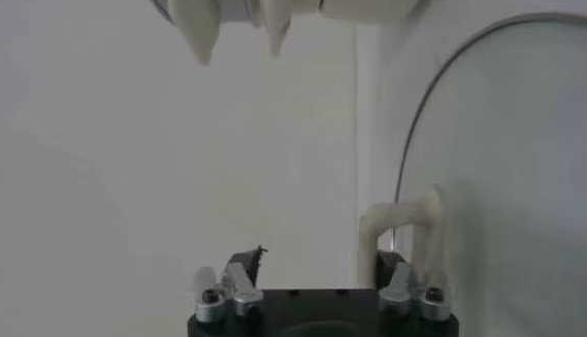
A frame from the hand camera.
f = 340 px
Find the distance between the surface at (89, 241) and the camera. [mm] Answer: 517
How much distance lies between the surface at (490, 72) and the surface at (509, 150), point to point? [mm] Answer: 49
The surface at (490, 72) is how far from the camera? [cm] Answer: 19.4
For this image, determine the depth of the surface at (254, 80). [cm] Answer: 54.3
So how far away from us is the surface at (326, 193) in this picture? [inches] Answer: 21.7
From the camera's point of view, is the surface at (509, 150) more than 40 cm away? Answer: no
